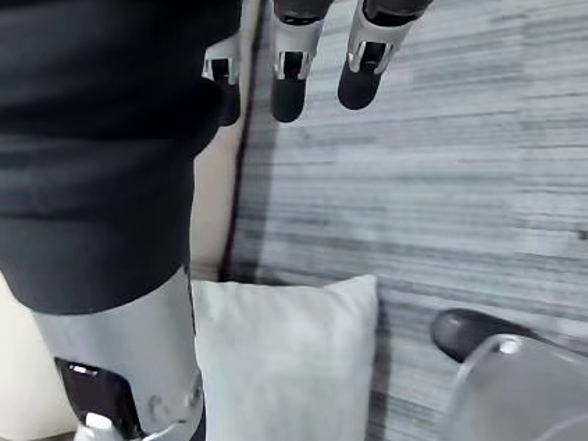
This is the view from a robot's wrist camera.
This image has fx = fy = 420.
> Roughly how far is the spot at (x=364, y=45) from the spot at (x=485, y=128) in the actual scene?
0.495 m.
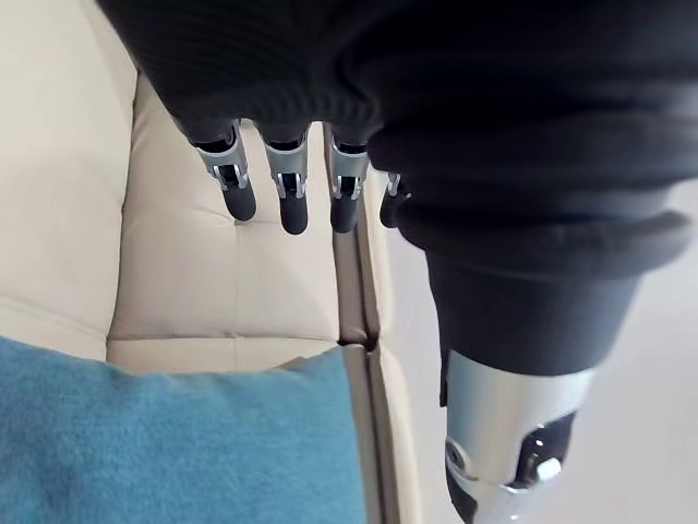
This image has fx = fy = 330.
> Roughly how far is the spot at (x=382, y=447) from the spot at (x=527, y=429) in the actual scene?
0.478 m.
